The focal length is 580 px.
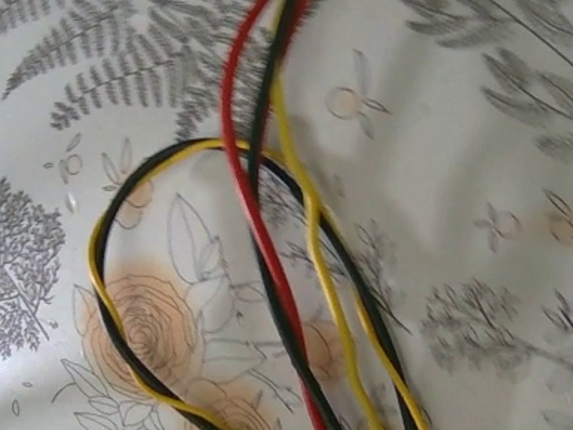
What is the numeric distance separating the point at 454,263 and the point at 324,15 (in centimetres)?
7.3

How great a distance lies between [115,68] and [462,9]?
10.1cm

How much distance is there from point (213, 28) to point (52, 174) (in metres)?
0.07

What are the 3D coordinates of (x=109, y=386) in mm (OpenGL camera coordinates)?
(-55, -53, -178)

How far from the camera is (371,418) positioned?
14.4 centimetres

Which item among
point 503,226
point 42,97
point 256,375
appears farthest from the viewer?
point 42,97

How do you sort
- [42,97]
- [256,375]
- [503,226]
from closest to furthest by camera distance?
[503,226]
[256,375]
[42,97]

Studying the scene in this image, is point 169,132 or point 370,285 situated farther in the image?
point 169,132

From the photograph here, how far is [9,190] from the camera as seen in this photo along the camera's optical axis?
19.4 cm

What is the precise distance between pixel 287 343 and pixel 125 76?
0.10 meters

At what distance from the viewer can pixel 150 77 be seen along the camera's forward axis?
0.17 m

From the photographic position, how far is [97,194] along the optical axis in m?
0.18

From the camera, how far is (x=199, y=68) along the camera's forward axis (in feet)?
0.56

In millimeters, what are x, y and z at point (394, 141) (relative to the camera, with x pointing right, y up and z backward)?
(27, 19, -148)

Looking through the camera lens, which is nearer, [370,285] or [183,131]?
[370,285]

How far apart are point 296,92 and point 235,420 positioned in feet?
0.30

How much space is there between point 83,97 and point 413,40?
10.0 centimetres

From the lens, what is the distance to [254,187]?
15.5 cm

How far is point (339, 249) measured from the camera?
0.15m

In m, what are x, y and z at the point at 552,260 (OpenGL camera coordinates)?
(0.063, -0.011, -0.133)

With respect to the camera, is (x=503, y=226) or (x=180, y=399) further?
(x=180, y=399)

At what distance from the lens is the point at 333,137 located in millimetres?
154

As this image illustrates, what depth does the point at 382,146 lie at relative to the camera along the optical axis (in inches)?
5.88
